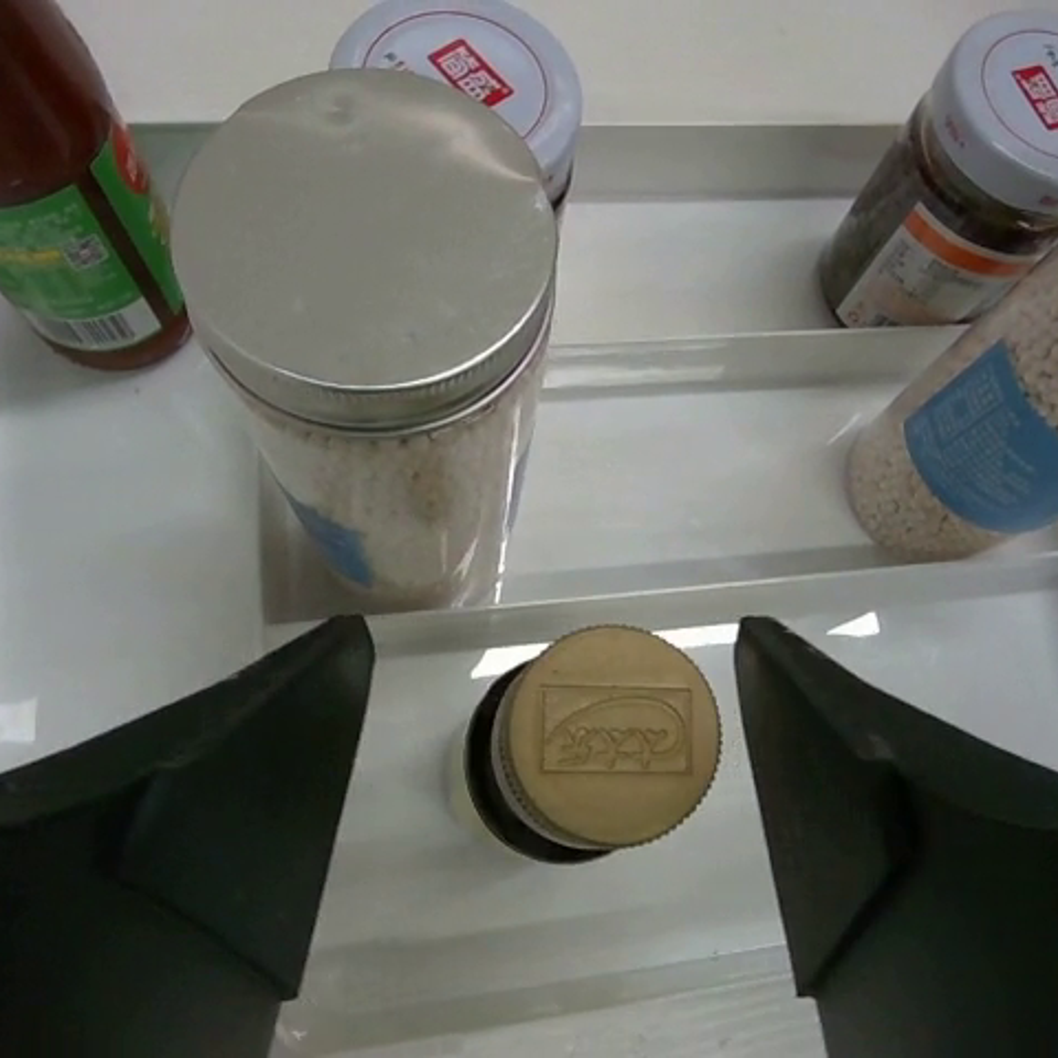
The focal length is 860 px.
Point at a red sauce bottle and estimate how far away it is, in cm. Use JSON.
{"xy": [7, 137], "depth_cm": 18.5}
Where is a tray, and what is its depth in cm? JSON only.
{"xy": [95, 552], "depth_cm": 25.9}
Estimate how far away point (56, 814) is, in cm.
6.5
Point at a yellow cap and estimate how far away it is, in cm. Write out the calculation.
Location: (609, 721)
Edges: (497, 737), (719, 737)
Span in pixels = 719 - 497 = 222 px
Real span ~ 2.8 cm
Depth = focal length * real span / span in pixels = 860 * 2.8 / 222 = 10.8 cm
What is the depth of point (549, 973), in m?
0.24
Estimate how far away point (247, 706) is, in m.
0.10
